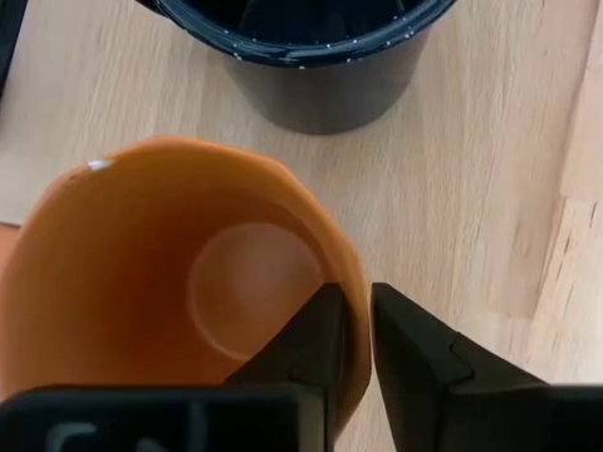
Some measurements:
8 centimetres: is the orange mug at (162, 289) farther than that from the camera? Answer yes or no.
yes
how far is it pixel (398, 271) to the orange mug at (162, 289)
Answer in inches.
5
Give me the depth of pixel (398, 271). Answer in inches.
9
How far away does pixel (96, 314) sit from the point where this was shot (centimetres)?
12
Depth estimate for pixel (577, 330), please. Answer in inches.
9
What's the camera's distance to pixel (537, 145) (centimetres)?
22
